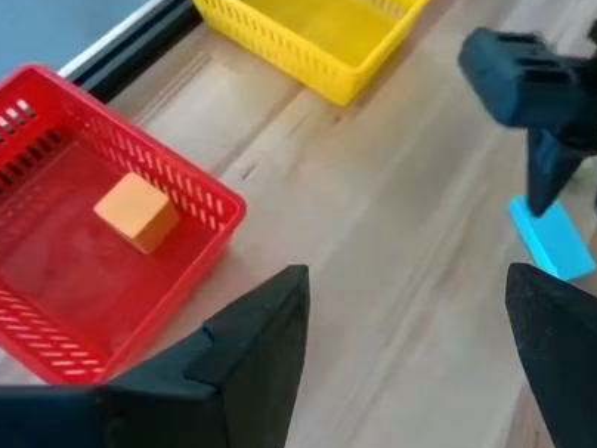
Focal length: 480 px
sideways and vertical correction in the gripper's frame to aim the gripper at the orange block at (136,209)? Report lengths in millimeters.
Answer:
Go 138 mm left and 35 mm down.
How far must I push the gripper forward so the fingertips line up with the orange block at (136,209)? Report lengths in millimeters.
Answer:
Approximately 145 mm.
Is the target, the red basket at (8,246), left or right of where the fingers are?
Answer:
For the red basket at (8,246), it's left.
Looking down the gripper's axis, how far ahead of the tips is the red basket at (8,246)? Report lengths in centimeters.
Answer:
Approximately 15.0 cm.
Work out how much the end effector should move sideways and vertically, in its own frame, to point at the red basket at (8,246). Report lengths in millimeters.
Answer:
It's 219 mm left and 60 mm down.
